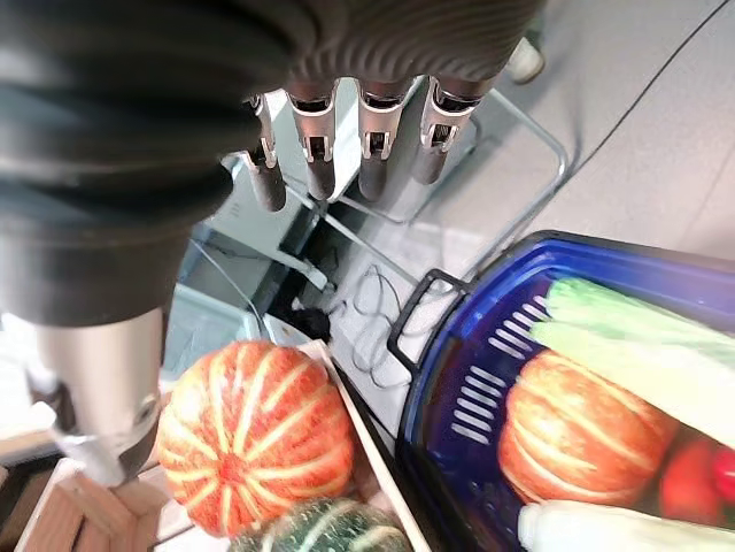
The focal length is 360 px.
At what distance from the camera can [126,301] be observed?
6.9 centimetres

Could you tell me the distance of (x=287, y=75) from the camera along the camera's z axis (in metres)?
0.07

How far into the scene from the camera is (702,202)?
0.74 meters

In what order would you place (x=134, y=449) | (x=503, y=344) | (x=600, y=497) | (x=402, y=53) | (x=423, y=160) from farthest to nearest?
(x=503, y=344)
(x=600, y=497)
(x=423, y=160)
(x=134, y=449)
(x=402, y=53)

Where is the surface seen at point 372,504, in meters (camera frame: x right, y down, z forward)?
(0.025, 0.221, 0.383)

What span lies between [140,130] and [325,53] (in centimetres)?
3.8

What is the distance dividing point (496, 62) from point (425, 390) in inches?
16.58

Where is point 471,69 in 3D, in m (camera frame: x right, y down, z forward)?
(0.028, -0.050, 0.082)

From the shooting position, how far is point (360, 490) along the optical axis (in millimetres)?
412

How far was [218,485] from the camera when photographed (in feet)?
1.28

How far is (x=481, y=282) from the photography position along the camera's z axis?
0.43 m

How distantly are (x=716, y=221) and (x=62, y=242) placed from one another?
1014 millimetres

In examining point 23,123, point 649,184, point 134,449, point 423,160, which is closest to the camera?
point 23,123

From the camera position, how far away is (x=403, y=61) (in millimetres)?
75

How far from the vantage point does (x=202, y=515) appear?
0.39 metres

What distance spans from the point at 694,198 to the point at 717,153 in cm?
10.8

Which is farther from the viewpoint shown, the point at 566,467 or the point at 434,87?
the point at 566,467

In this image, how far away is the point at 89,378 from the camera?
0.08 m

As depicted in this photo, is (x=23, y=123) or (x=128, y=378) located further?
(x=128, y=378)

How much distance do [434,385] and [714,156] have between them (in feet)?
2.72

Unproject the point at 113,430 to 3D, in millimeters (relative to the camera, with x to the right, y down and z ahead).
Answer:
(-60, 35, 94)

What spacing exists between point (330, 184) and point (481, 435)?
1.435 ft

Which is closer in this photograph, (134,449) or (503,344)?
(134,449)
